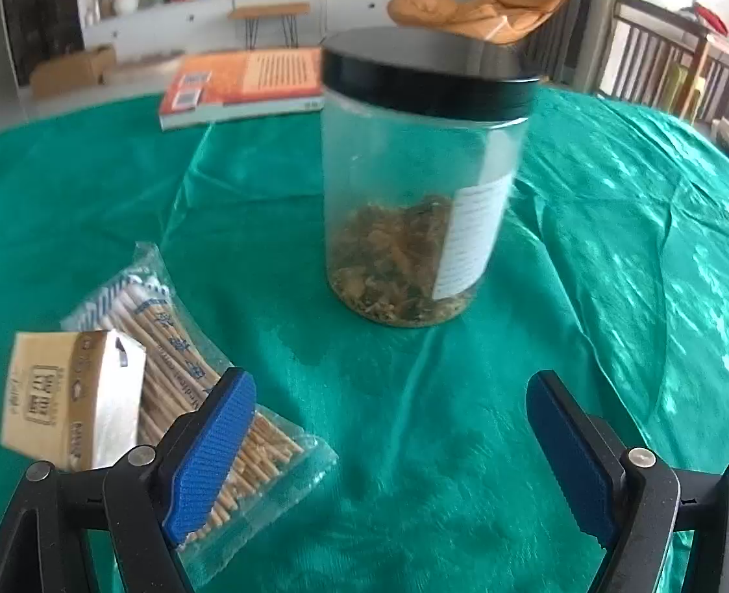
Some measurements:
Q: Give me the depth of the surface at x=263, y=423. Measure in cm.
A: About 13.8 cm from the camera.
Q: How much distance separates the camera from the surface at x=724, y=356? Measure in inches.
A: Estimated at 6.5 in.
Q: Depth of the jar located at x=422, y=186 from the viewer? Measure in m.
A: I'd estimate 0.133 m.
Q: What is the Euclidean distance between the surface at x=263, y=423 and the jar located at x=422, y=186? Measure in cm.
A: About 10.1 cm apart.
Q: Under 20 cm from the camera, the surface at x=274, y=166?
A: nope
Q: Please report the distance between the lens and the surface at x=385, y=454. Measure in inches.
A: Depth: 5.6 in.
